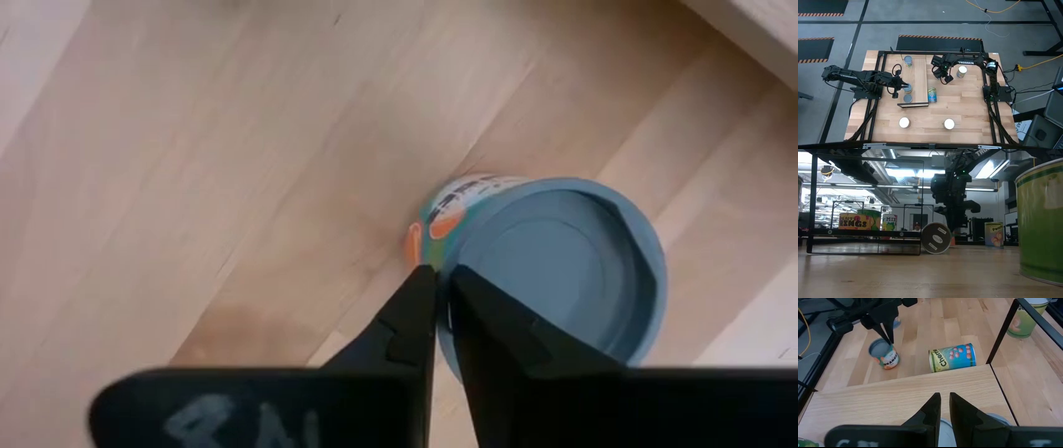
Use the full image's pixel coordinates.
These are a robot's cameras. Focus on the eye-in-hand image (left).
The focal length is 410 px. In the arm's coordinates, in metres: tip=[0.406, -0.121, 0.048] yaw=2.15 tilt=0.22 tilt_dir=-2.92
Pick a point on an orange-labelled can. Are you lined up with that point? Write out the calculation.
Orange-labelled can: pixel (562, 269)
Where the gripper would land: (420, 256)
Offset right in the picture ≈ 0.037 m
Offset up in the picture ≈ 0.004 m
Picture right, in the arm's axes = (cos(yaw), sin(yaw)) = (cos(2.15), sin(2.15)) = (-0.547, 0.837)
Picture up, in the arm's axes = (-sin(yaw), cos(yaw)) = (-0.837, -0.547)
Move = offset right × picture right + offset up × picture up = 0.037 × (-0.547, 0.837) + 0.004 × (-0.837, -0.547) = (-0.024, 0.029) m
New position = tip + move = (0.406, -0.121) + (-0.024, 0.029) = (0.382, -0.092) m
Distance to move = √((-0.024)² + 0.029²) = 0.038 m
Lined up (within 0.02 m)? 0.038 ≥ 0.02, so no
